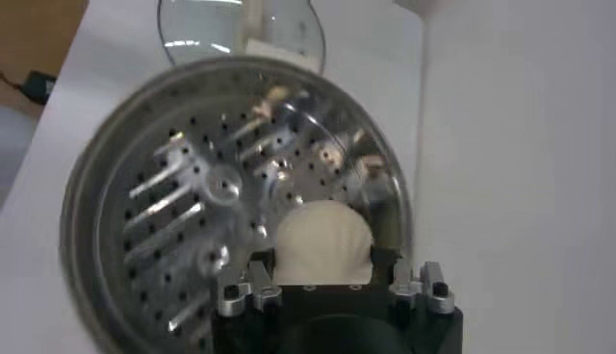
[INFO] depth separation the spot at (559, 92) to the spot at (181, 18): 95 millimetres
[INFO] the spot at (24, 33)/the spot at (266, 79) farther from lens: the spot at (24, 33)
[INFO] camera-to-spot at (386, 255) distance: 218 millimetres
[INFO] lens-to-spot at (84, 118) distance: 436 millimetres
